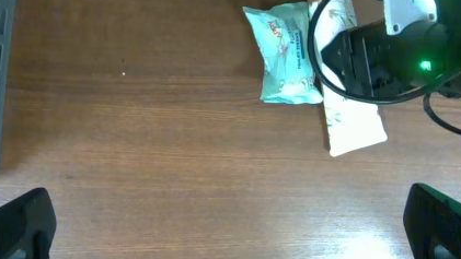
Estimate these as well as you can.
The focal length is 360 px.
the teal packet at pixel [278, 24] distance from fingertips:
12.7 inches.
